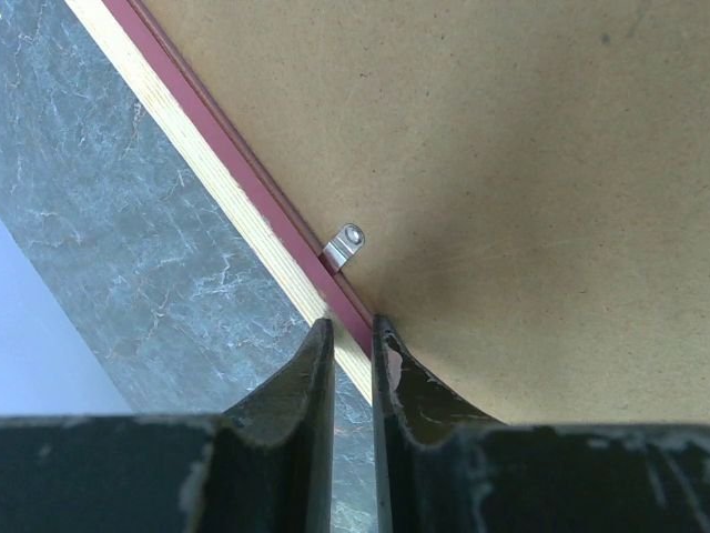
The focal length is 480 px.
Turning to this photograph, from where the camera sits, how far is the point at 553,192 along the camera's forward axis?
11.1cm

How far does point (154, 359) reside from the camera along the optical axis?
1.070ft

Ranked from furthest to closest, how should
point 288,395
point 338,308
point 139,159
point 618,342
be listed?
point 139,159 → point 338,308 → point 618,342 → point 288,395

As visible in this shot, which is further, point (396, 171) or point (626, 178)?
point (396, 171)

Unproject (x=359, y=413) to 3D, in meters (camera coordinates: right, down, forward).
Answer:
(0.002, 0.064, 0.208)

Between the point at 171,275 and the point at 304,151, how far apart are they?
0.133 m

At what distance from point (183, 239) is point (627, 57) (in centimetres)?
18.1

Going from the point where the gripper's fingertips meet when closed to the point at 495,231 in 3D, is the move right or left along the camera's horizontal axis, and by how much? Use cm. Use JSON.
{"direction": "right", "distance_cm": 3.7}

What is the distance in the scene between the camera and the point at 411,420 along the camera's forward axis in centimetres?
7.2

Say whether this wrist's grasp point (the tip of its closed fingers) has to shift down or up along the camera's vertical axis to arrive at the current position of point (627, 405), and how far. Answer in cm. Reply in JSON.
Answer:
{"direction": "down", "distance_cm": 1.9}

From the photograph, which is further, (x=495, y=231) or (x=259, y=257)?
(x=259, y=257)

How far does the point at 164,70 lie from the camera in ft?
0.501

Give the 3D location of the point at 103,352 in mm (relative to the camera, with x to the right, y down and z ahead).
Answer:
(-206, 70, 393)

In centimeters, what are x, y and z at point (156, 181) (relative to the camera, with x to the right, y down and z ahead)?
(-8.3, -3.6, 20.2)

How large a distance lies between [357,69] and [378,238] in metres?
0.048

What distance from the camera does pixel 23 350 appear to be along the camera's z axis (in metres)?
0.446

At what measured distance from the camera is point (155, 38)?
15.1cm

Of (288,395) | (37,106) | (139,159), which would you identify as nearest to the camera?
(288,395)

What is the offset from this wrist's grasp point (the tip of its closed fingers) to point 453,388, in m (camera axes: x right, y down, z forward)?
(0.033, 0.022, 0.012)

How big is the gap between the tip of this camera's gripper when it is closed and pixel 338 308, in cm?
1.1

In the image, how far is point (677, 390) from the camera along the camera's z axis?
4.70 inches

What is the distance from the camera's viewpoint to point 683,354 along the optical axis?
0.373ft

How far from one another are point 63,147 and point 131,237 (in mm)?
53

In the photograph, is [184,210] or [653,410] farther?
[184,210]

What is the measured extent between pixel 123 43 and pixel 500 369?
160 mm

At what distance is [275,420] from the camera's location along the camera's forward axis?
0.242 ft

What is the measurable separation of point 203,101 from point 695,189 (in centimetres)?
13.7
